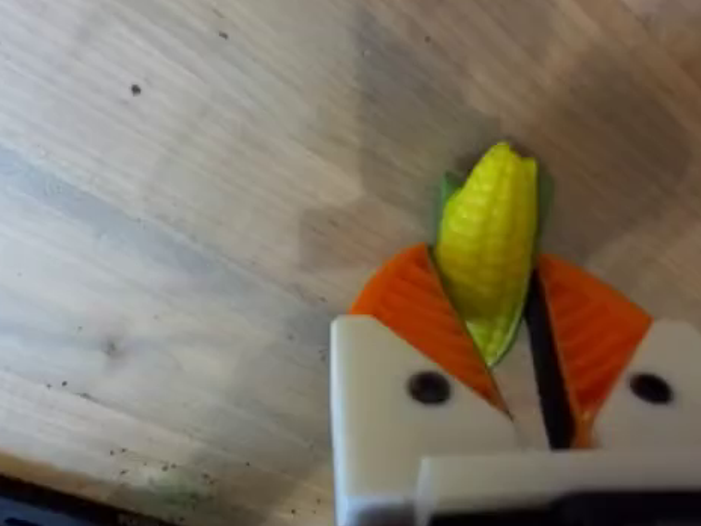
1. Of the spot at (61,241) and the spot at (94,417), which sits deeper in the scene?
The spot at (94,417).
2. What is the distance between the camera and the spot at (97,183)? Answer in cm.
Around 18.4 cm.
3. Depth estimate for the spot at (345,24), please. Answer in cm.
Around 17.2 cm.
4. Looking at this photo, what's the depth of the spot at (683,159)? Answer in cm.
Around 20.6 cm.
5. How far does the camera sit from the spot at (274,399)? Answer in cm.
Around 23.3 cm.
